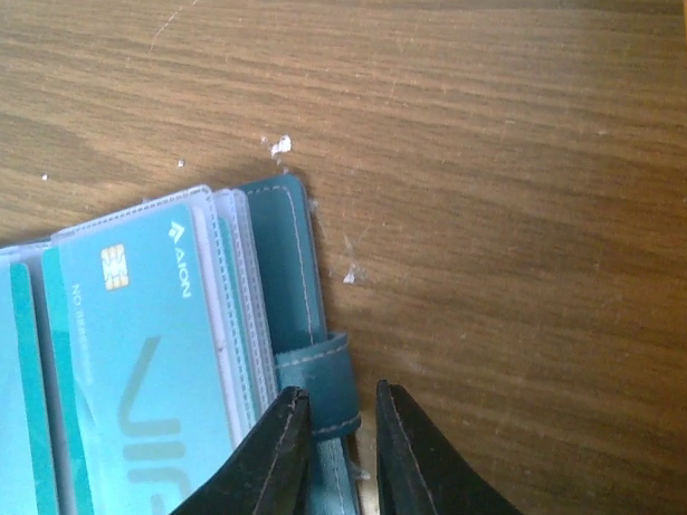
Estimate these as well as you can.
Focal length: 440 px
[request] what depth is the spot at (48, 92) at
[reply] approximately 14.0 cm
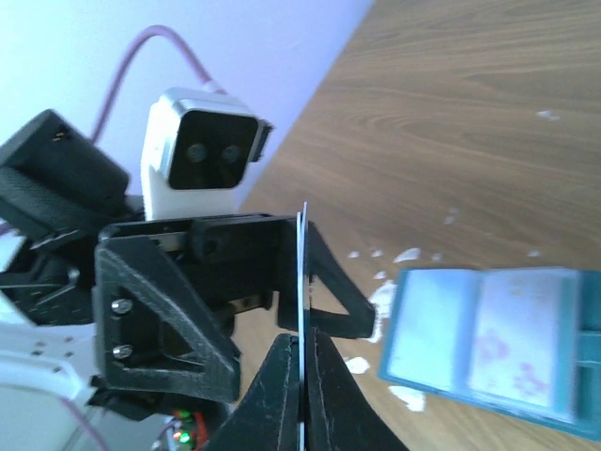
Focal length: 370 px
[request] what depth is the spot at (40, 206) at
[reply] approximately 20.2 cm
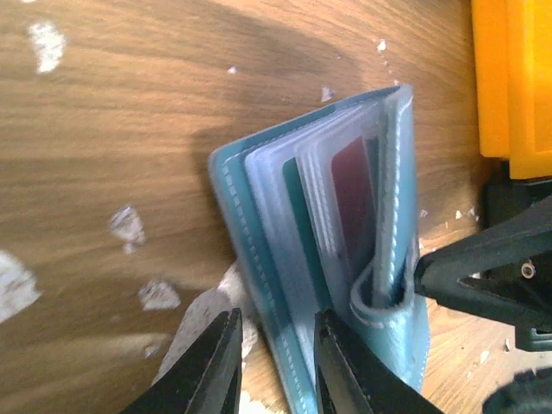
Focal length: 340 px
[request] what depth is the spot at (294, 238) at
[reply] approximately 9.5 cm
